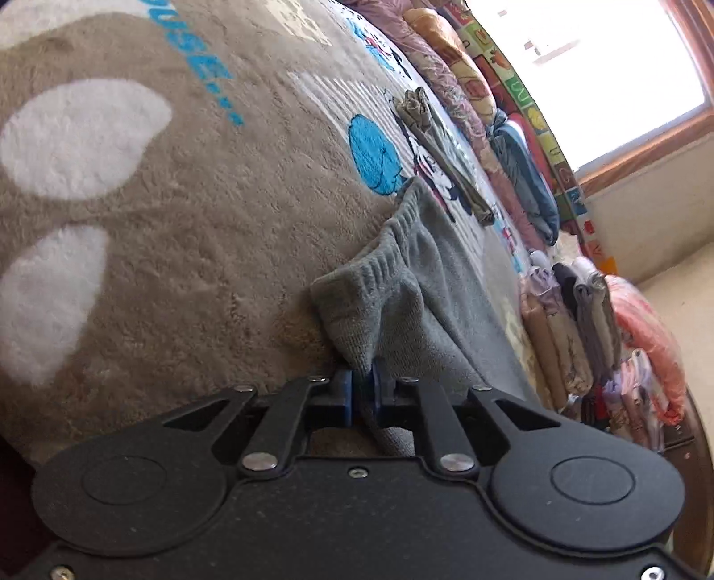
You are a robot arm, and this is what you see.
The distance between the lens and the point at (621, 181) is 140 cm.
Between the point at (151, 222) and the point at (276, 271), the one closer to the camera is the point at (151, 222).
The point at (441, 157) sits 49 cm from the camera.
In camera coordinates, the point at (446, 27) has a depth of 111 cm.
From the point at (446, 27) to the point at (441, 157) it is 116 cm.
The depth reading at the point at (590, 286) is 48 cm.
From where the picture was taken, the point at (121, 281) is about 9 cm away.
